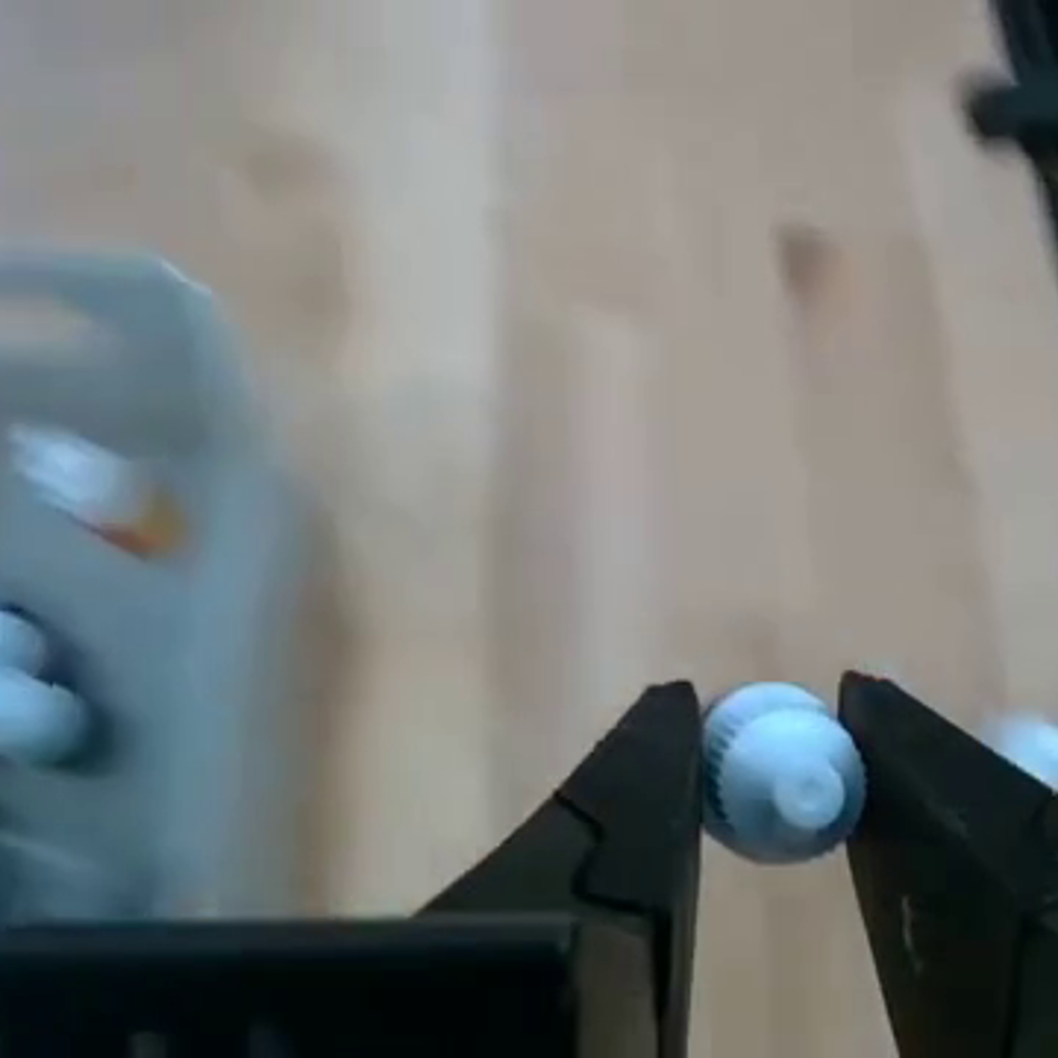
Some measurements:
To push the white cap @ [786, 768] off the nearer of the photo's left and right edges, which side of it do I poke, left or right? Left
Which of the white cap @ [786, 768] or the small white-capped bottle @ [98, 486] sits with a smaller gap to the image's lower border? The white cap
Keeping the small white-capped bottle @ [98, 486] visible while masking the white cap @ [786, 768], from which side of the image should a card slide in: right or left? Right
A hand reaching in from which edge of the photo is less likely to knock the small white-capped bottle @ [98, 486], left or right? Right
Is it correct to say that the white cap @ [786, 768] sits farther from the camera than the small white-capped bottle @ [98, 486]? No
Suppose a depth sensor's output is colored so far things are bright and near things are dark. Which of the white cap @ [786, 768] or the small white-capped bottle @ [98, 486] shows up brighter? The small white-capped bottle
